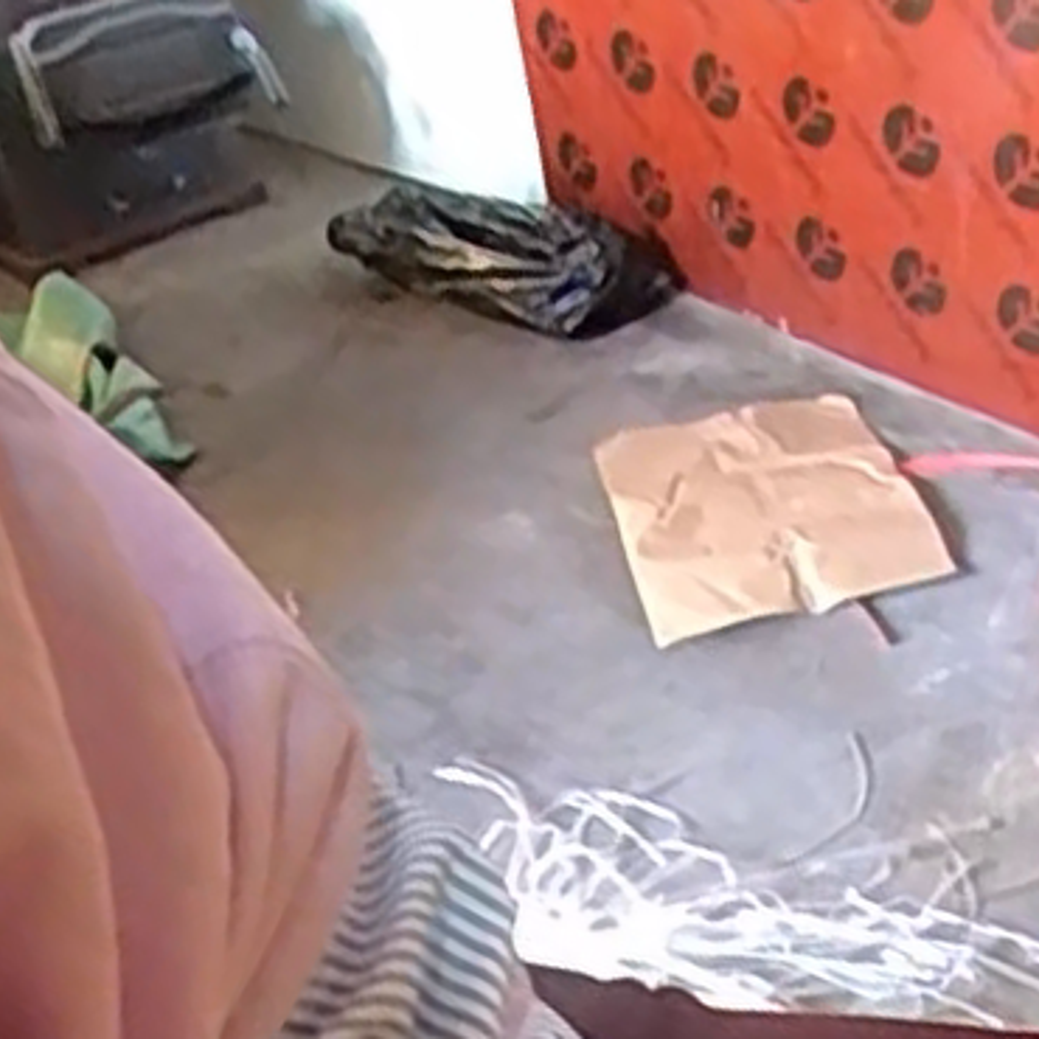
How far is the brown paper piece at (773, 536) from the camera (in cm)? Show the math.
Endpoints: (621, 543), (912, 481)
Real size ≈ 27.4 cm
Size in the image = √((912 − 621)² + (543 − 481)²) = 298 px
Focal length ≈ 1760 px
Distance = focal length × real size ÷ size in the image = 1760 × 27.4 ÷ 298 = 161.8 cm
